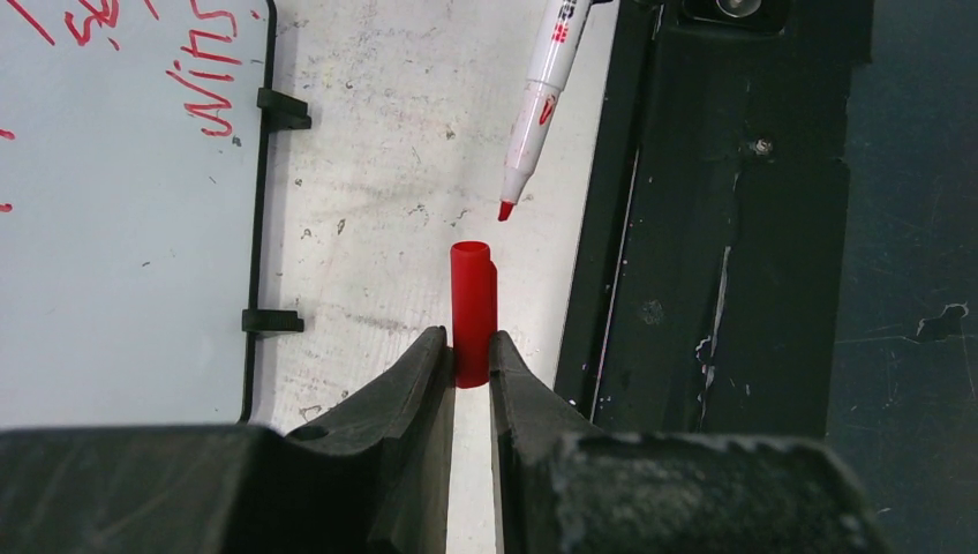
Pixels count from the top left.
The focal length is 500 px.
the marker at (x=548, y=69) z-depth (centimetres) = 11.5
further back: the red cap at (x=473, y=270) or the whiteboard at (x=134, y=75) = whiteboard
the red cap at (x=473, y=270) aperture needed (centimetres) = 1.2
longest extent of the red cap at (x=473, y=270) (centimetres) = 4.2
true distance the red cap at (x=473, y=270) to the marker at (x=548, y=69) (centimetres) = 5.3
